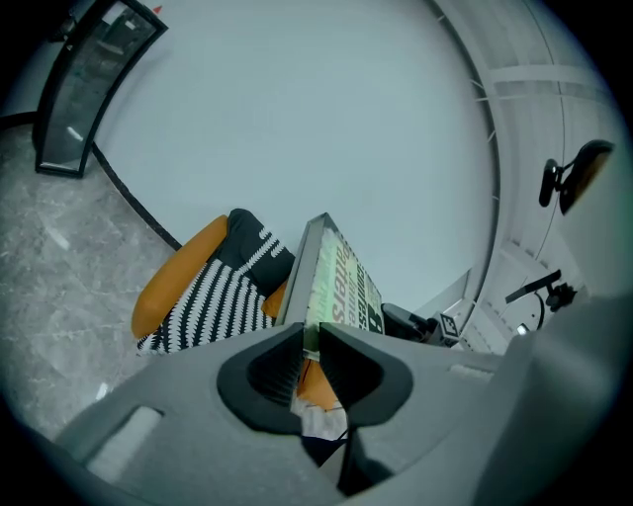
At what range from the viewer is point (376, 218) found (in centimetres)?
97.6

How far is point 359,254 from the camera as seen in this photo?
109.7cm

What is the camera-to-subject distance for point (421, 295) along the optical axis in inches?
61.62

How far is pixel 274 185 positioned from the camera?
0.776m

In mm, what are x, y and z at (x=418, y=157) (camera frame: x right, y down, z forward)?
(699, -646, 796)

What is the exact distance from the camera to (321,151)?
28.69 inches

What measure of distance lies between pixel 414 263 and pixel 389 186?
2.612 ft

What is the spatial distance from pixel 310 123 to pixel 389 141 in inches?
19.21

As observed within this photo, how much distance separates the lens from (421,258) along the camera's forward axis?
1.241 meters

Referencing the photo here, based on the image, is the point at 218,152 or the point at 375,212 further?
the point at 375,212

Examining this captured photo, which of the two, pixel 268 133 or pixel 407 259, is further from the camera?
pixel 407 259

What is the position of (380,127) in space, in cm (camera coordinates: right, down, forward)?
(38.0, -73.8, 69.2)

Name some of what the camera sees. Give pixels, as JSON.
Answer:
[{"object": "book", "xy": [336, 282]}]

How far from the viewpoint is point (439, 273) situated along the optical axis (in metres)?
1.420

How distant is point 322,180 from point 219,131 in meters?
0.633

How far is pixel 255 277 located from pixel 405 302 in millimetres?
1633

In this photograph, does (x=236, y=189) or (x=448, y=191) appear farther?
(x=448, y=191)

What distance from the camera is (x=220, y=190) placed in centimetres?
72.6
